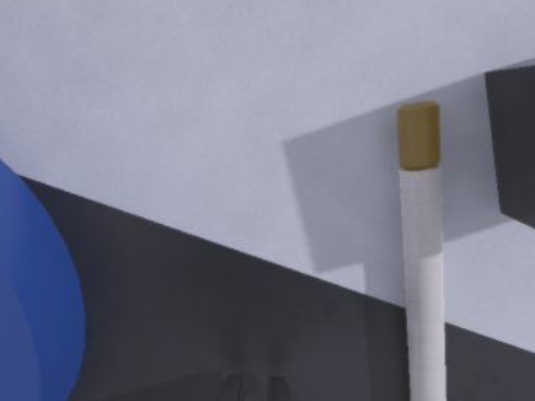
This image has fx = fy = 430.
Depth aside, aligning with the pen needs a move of 0.039 metres right and 0.022 metres up.
